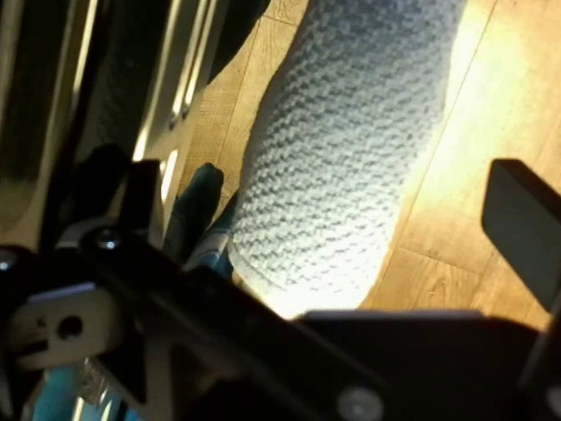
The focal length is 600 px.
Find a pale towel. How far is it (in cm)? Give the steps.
Location: (366, 78)
Endpoints: (297, 33), (446, 89)
Apparent size = √((446 − 297)² + (89 − 33)²) = 159 px
Actual size ≈ 4.6 cm
Distance from the camera = focal length × actual size ÷ apparent size = 600 × 4.6 ÷ 159 = 17.4 cm
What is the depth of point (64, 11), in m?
0.12
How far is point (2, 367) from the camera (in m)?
0.09
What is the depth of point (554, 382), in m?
0.07
